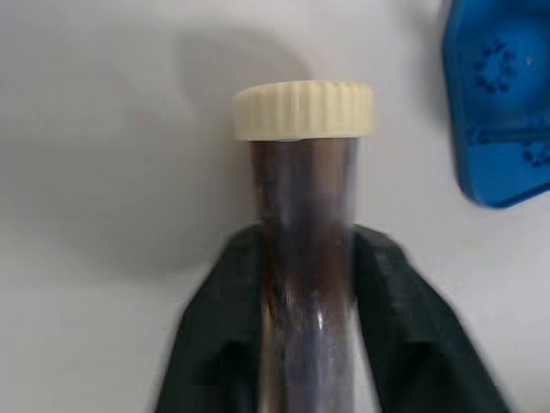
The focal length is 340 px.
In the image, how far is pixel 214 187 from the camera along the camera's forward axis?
0.101 meters

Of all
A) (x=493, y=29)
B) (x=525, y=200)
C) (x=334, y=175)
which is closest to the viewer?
(x=334, y=175)

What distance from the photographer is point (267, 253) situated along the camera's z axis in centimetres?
8.7

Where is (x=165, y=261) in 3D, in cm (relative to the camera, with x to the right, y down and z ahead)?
(-3.3, 1.6, 10.1)

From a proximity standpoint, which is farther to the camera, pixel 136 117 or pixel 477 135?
pixel 477 135

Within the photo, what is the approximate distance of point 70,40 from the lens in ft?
0.283

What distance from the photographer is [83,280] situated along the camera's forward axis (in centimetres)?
9.8

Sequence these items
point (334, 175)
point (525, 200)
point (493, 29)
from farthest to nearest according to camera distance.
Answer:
point (525, 200)
point (493, 29)
point (334, 175)

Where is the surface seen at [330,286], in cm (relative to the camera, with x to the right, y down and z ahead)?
(1.4, 2.0, 8.6)

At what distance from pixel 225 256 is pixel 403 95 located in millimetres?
83

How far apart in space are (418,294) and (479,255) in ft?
0.291

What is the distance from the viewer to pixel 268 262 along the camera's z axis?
0.286 feet

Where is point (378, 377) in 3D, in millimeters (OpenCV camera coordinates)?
(21, 35, 70)

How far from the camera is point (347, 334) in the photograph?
92mm

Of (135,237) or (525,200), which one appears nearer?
(135,237)

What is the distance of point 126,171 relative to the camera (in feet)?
0.314

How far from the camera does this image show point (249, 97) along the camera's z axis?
0.256ft

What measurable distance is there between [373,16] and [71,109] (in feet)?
0.308

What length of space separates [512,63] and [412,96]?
0.039 metres

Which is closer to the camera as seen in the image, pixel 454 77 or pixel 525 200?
pixel 454 77

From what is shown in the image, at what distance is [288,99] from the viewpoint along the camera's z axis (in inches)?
2.92

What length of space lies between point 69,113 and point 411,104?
0.106 metres
